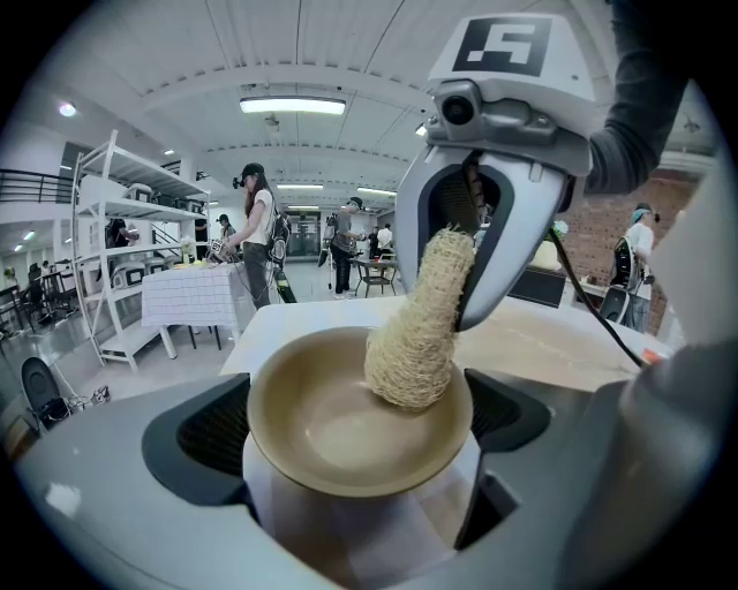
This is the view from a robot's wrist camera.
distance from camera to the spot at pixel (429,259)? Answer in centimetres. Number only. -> 9.1
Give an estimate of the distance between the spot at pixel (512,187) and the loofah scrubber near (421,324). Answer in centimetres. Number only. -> 10.6
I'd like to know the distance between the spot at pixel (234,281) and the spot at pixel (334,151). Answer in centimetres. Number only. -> 336.0
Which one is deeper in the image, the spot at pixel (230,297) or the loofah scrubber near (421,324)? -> spot at pixel (230,297)
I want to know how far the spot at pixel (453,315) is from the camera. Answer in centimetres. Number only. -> 9.1
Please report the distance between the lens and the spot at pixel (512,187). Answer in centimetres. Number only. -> 8.1
